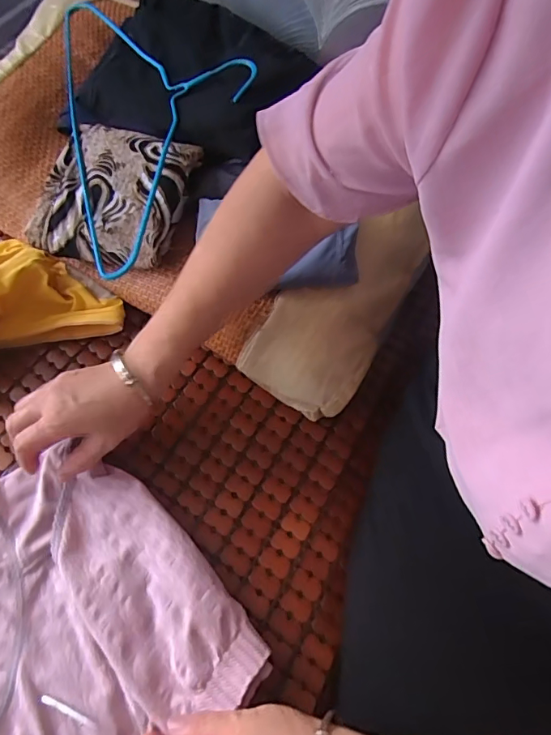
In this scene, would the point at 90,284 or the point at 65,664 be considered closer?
the point at 65,664

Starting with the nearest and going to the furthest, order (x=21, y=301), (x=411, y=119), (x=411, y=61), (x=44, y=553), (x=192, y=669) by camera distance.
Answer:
(x=411, y=61) → (x=411, y=119) → (x=192, y=669) → (x=44, y=553) → (x=21, y=301)

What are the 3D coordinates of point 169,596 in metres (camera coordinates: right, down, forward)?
(-0.084, 0.178, 0.386)

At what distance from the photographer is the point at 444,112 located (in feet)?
0.713

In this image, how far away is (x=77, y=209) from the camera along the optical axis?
17.98 inches

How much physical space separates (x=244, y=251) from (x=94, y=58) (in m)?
0.414

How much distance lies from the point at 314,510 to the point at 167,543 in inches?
5.28

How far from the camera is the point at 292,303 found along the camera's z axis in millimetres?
452

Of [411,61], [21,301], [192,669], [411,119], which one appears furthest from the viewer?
[21,301]

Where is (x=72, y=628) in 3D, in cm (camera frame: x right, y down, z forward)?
(-16.3, 20.7, 38.9)

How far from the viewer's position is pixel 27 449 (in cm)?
37.4

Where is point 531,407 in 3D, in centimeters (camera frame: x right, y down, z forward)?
(13.1, 1.9, 25.5)

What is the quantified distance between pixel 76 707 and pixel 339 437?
0.986ft

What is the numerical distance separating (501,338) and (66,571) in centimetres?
36.8

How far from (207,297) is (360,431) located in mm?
216

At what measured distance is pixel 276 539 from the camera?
433 mm

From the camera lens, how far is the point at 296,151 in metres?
0.310

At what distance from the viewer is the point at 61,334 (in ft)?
1.614

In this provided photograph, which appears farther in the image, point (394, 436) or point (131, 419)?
point (394, 436)

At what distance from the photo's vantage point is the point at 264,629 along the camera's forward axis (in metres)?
0.400

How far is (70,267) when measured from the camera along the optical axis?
20.35 inches

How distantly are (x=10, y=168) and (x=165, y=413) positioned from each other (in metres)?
0.344

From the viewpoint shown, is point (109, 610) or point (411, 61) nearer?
point (411, 61)
